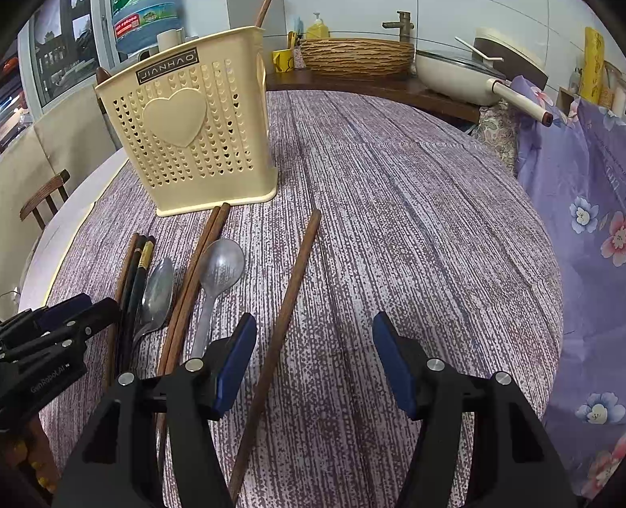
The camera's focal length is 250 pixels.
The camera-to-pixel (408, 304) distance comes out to 147 millimeters.
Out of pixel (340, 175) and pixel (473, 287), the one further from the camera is pixel (340, 175).
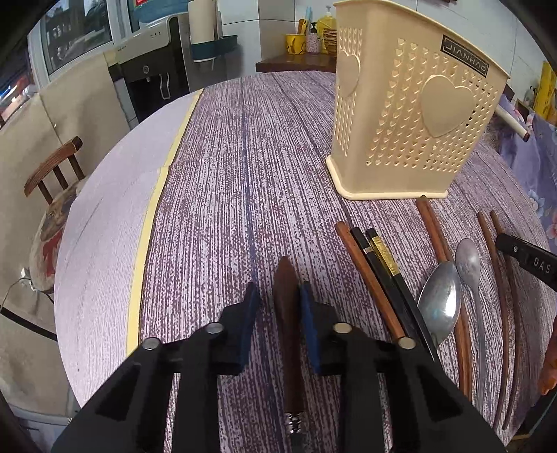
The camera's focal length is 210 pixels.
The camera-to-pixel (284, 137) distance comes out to 228 millimeters.
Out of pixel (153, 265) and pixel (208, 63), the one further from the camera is pixel (208, 63).
